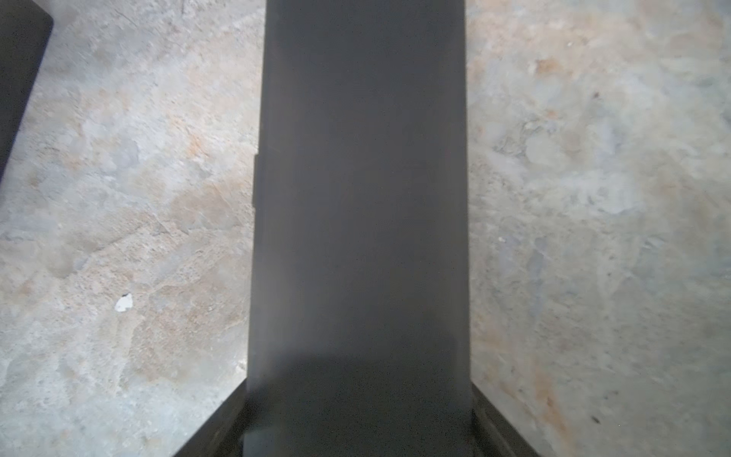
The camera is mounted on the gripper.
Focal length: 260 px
the depth at the spot at (519, 54)? No need to be exact. Spell it out.

eleven centimetres

In terms of distance to the camera, which is greater: the spot at (330, 95) or the spot at (170, 332)?

the spot at (170, 332)

Which object, the spot at (386, 81) or the spot at (71, 376), has more distance to the camera?

the spot at (71, 376)

In this photo, does the spot at (137, 235) lie less than 5 centimetres from the point the shot was taken from? Answer yes or no.

no

In this picture, how far from the camera is the spot at (332, 122)? No need to be exact. Spell it out.

nine centimetres

What's the length of the vector from the spot at (386, 81) to the spot at (170, 332)? No need to be exact. Spell it out.

thirteen centimetres

Between the spot at (71, 376) and the spot at (137, 235), how far is it? No need to be exact. Spell it out.

seven centimetres

